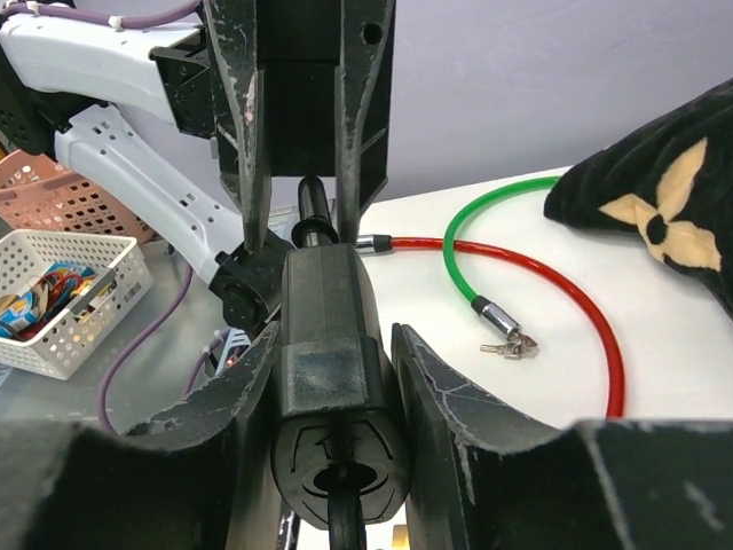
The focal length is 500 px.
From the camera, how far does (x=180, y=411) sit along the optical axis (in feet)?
0.267

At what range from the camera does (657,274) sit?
0.527 m

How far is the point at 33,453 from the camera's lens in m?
0.033

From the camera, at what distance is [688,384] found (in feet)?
1.407

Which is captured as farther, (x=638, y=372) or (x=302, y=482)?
(x=638, y=372)

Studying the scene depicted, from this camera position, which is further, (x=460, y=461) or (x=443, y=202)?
(x=443, y=202)

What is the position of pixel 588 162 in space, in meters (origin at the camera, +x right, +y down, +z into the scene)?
(0.260, -0.133, 0.590)

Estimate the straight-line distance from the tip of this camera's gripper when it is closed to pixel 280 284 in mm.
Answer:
343

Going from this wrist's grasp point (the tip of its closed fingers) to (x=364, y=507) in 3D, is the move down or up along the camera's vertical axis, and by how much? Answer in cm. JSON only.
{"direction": "down", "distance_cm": 3.2}

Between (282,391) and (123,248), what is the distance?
2.387 ft

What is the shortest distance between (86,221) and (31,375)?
0.278m

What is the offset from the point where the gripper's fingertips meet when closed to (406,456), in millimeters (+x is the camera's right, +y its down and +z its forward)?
(15, 18, -52)

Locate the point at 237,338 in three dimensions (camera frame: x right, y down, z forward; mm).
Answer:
(-160, 79, 608)

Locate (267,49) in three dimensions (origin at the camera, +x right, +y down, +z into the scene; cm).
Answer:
(-4.0, -9.1, 19.8)

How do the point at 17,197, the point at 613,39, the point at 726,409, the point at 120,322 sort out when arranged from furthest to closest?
the point at 17,197
the point at 120,322
the point at 613,39
the point at 726,409

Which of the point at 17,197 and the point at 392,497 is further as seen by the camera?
the point at 17,197

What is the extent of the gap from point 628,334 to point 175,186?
45.9 cm

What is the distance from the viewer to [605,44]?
645 mm

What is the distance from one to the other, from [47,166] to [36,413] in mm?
551

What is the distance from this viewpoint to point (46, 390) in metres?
0.630

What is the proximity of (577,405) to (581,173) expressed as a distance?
0.289 metres

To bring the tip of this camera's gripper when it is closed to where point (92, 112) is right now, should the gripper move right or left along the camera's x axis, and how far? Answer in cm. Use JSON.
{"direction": "left", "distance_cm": 25.4}

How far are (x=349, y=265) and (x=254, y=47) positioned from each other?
0.347 feet

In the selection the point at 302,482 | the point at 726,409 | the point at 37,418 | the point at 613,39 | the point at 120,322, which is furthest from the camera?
the point at 120,322

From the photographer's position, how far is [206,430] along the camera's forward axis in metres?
0.071

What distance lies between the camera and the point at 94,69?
1.205 ft

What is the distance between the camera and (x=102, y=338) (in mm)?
673
